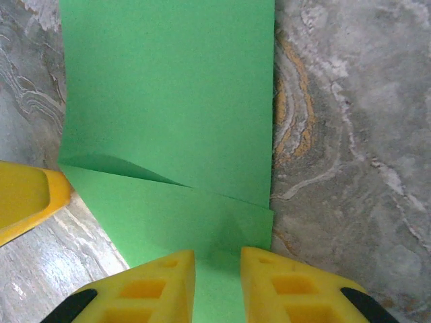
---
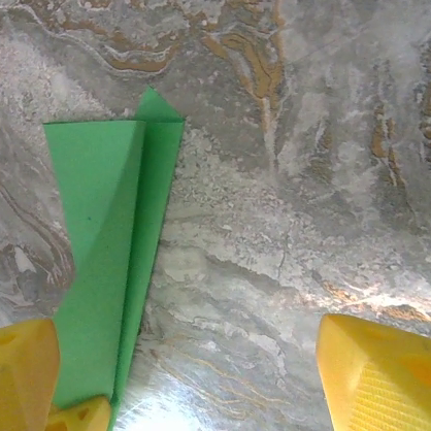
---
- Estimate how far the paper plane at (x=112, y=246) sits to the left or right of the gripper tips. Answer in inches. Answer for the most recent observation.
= left 1.2
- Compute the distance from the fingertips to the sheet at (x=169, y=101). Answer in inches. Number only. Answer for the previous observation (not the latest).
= 2.4
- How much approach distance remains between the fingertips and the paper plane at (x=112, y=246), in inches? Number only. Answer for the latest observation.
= 2.8
